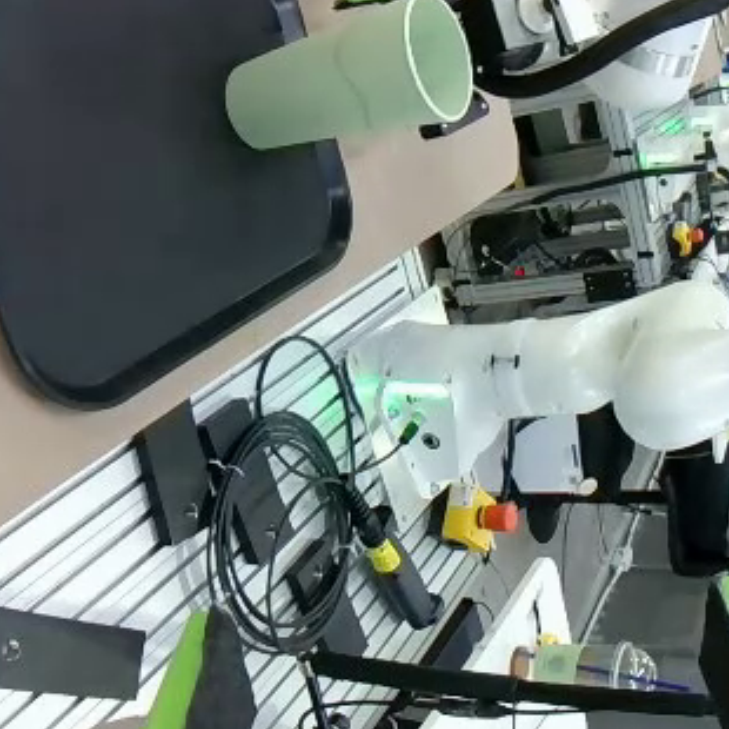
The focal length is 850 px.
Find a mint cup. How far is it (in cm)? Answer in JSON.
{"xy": [391, 69], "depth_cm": 50.5}
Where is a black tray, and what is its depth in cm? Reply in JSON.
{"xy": [135, 233], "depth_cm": 50.6}
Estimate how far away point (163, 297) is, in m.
0.524
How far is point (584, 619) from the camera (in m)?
3.787
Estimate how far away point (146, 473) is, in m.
0.685
